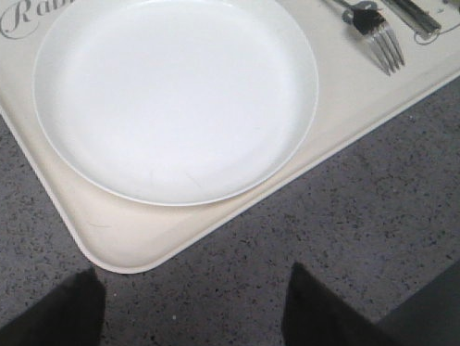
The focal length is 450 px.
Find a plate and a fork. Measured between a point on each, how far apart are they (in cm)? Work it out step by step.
Plate: pixel (176, 102), depth ≈ 31.0 cm
Fork: pixel (369, 22), depth ≈ 32.2 cm
Offset in the image plane ≈ 14.8 cm
Depth offset = 32.2 - 31.0 = 1.2 cm
Distance = √(offset in the image plane² + depth offset²) = √(14.8² + 1.2²) = 14.8 cm
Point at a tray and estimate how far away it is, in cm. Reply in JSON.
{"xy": [129, 237], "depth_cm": 27.5}
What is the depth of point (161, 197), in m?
0.280
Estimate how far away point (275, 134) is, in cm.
30.1
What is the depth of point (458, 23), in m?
0.343
